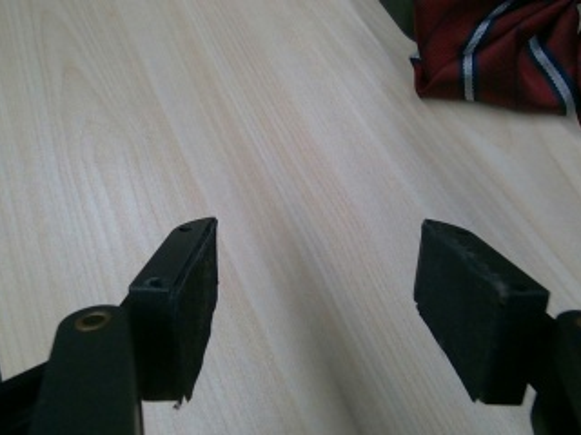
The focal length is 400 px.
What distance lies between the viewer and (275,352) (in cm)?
15.7

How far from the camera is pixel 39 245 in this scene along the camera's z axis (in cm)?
17.5

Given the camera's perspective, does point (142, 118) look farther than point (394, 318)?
Yes

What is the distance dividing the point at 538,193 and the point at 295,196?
0.339 ft

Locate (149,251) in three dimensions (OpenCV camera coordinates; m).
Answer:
(-0.062, 0.015, 0.171)

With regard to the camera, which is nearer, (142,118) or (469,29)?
(469,29)

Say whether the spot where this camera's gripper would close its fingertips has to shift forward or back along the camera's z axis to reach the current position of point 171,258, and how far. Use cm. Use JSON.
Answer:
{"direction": "back", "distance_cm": 3.2}

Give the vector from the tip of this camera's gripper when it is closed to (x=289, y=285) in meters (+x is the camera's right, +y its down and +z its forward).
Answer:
(-0.006, 0.022, 0.051)

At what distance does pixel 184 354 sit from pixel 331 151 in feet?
0.413

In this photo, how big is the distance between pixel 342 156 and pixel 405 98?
42 mm

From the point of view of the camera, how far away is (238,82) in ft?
0.635

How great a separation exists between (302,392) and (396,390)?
0.036 metres

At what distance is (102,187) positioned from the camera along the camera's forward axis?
0.181 metres

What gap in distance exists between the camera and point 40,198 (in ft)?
0.595

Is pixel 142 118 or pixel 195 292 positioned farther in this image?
pixel 142 118

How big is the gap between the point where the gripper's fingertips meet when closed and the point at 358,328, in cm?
6.2

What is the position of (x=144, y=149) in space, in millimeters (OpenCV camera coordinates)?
(-70, -33, 186)

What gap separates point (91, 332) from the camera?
0.063 meters

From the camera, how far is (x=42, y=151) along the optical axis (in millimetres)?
189

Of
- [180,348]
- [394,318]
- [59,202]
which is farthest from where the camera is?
[59,202]

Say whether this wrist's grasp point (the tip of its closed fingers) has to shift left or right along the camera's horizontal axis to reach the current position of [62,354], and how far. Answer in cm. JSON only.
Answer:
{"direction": "left", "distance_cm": 4.0}

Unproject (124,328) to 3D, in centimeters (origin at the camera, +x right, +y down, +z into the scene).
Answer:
(-2.7, 1.8, 6.4)

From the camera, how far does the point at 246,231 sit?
6.76 inches

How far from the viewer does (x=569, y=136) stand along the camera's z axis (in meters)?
0.176

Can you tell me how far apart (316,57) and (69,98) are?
12.7cm

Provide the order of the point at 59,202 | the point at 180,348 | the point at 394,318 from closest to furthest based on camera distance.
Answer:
the point at 180,348, the point at 394,318, the point at 59,202

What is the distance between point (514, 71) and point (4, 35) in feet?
0.851
